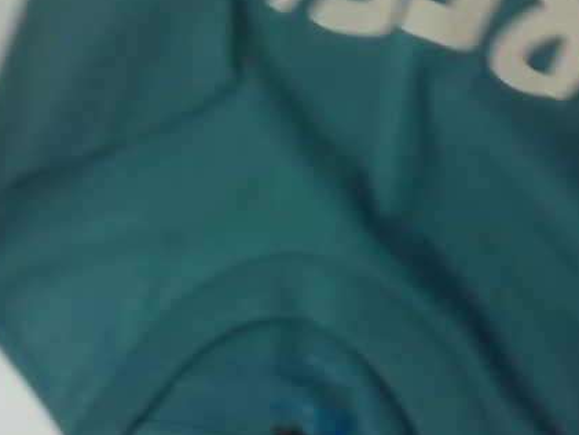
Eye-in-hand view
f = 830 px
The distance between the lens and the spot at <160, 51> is 36.5 centimeters.
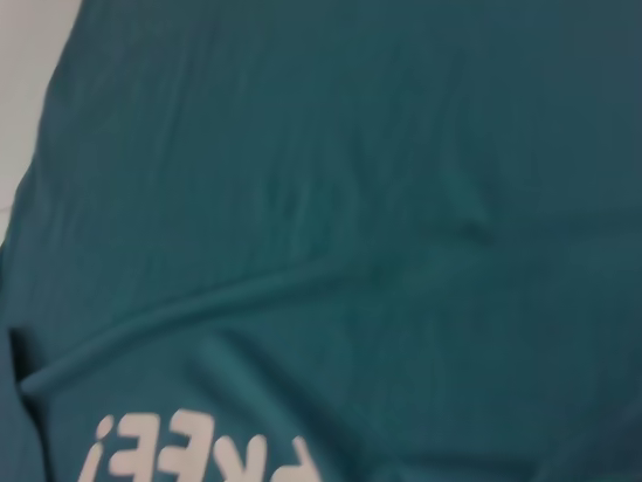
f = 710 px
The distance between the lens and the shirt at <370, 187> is 38.1 centimeters.
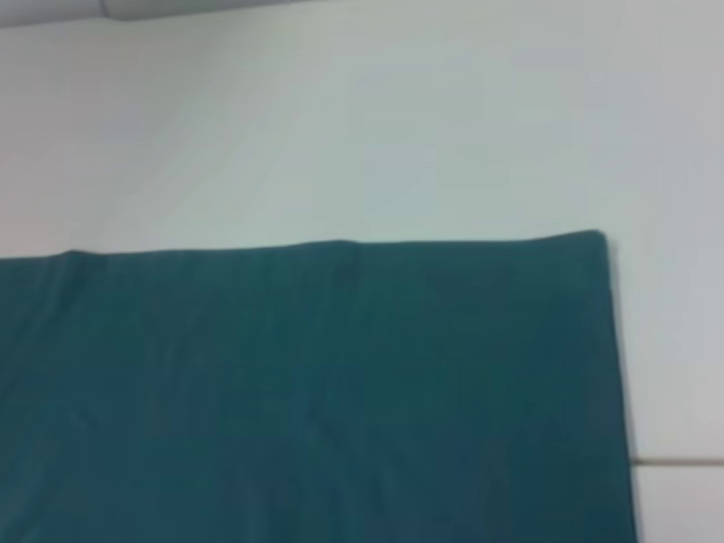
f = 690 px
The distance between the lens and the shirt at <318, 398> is 36.7 centimeters.
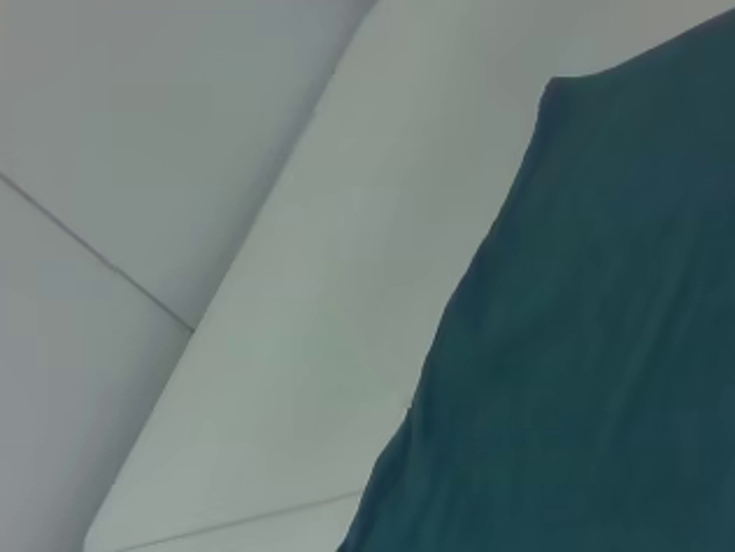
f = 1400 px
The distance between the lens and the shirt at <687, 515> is 50.9 centimeters.
